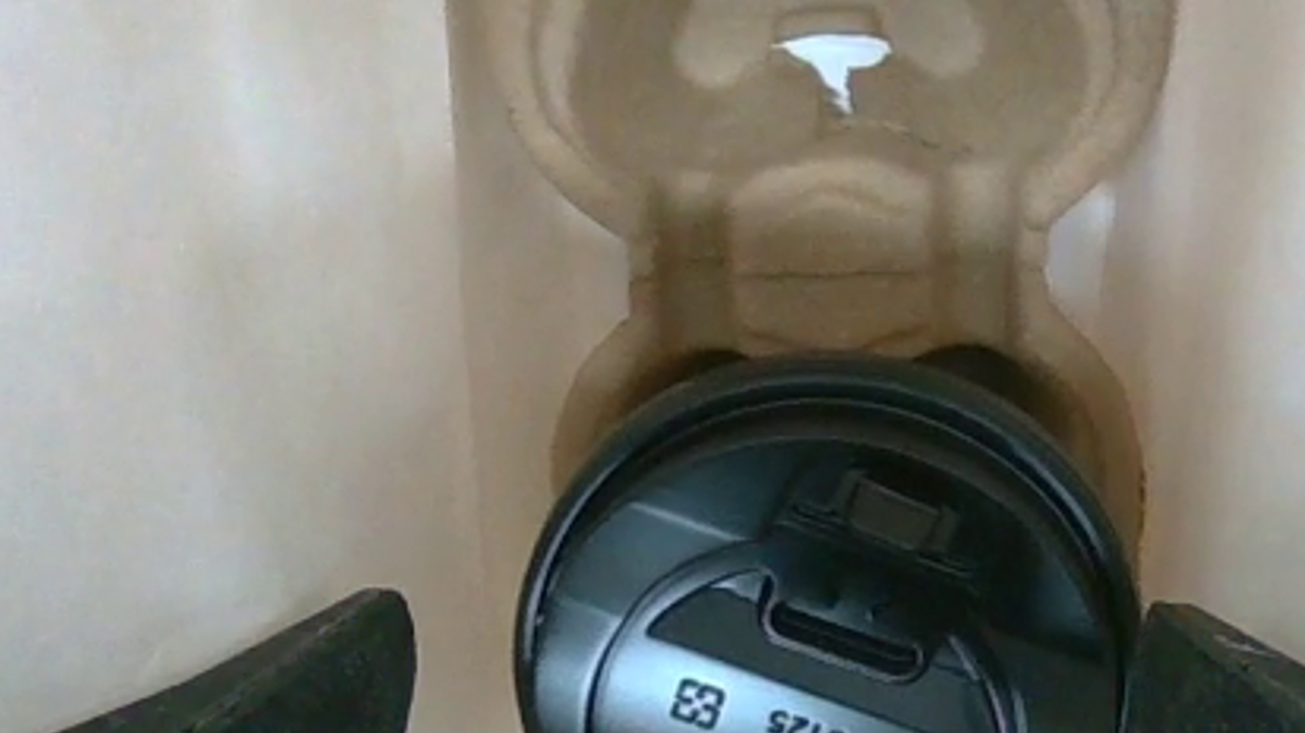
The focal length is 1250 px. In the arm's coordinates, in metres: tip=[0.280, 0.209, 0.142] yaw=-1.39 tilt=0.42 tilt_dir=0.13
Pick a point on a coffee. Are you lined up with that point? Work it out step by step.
Coffee: at (829, 696)
Going straight down, the gripper lands at: (768, 623)
Gap right in the image ≈ 0.006 m
Gap up in the image ≈ 0.006 m (measured in the arm's xy plane; from this camera angle, the point appears below the landing spot)
Image right, in the arm's axes = (cos(yaw), sin(yaw)) = (cos(-1.39), sin(-1.39)) = (0.180, -0.984)
Image up, in the arm's axes = (-sin(yaw), cos(yaw)) = (0.984, 0.180)
Move = gap right × image right + gap up × image up = 0.006 × (0.180, -0.984) + 0.006 × (0.984, 0.180) = (0.007, -0.005) m
Goal = tip + move = (0.280, 0.209) + (0.007, -0.005) = (0.287, 0.204) m
Distance to move = √(0.007² + (-0.005)²) = 0.009 m
Lined up (within 0.02 m)? 0.009 < 0.02, so yes
